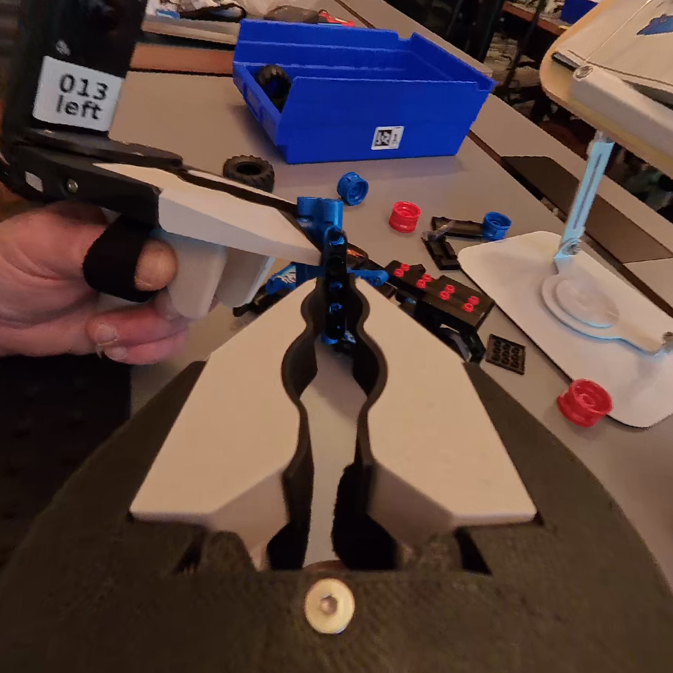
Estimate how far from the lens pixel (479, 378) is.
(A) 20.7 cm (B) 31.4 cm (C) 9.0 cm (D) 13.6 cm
(C) 9.0 cm
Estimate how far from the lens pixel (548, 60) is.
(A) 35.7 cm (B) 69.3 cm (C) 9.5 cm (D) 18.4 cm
(A) 35.7 cm
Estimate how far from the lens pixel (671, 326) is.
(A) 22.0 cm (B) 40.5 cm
(B) 40.5 cm
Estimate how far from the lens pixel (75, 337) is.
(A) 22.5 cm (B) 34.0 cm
(A) 22.5 cm
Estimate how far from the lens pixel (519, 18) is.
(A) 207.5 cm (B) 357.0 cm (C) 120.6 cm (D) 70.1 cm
(A) 207.5 cm
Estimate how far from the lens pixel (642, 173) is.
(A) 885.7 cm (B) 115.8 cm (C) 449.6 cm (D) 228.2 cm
(D) 228.2 cm
